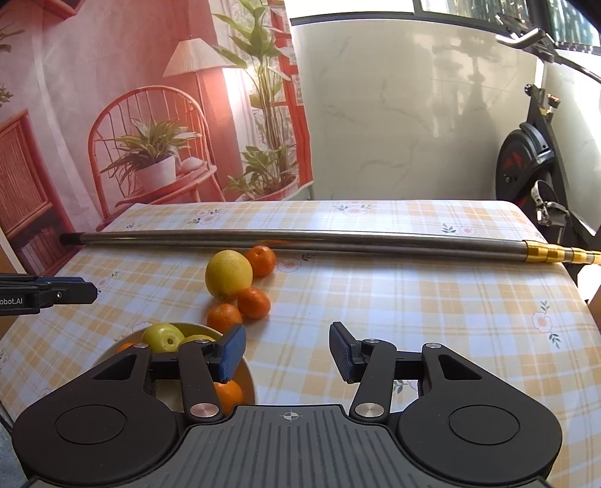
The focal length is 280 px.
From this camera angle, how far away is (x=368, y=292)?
0.998ft

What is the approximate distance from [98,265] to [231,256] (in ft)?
1.08

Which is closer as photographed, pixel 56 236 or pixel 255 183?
pixel 56 236

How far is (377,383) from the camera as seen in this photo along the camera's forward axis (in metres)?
0.07

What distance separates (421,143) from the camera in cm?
118.4

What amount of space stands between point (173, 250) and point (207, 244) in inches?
2.84

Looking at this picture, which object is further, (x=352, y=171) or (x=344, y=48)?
(x=352, y=171)

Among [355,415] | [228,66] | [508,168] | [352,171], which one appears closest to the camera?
[355,415]

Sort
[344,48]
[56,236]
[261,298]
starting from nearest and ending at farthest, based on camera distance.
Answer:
[261,298], [56,236], [344,48]

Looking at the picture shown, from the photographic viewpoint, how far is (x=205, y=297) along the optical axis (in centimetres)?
34.2

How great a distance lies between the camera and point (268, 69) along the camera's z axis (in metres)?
0.90

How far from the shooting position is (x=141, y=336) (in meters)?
0.27

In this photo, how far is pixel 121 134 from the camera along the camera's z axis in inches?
25.56

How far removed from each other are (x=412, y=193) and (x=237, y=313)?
53.52 inches

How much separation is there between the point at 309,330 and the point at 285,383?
0.06 m

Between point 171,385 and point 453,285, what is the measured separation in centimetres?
32.3

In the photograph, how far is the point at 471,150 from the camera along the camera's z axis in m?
1.11

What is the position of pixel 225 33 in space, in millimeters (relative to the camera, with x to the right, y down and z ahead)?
(-219, -806, 716)

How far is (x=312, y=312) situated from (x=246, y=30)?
1042 mm

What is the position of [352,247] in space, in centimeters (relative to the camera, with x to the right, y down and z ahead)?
(8.2, -2.0, 35.2)

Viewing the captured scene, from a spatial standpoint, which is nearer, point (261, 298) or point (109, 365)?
point (109, 365)

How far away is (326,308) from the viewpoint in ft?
0.98

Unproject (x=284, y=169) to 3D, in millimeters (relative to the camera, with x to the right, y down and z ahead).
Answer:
(-19, -401, 1156)
